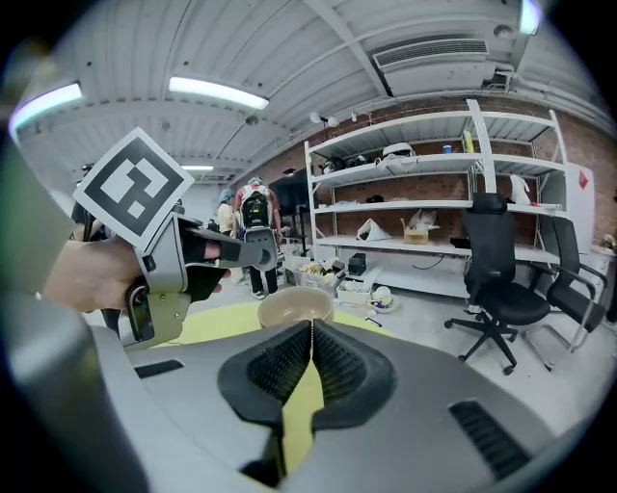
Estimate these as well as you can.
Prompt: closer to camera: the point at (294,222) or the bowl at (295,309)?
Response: the bowl at (295,309)

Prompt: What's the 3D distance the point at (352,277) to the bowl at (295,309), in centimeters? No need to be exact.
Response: 161 centimeters

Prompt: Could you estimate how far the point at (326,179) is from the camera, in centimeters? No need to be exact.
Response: 183 centimeters

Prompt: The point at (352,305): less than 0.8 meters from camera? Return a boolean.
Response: false

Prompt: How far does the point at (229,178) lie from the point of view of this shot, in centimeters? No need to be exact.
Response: 471 centimeters

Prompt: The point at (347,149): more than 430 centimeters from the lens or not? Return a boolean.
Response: false

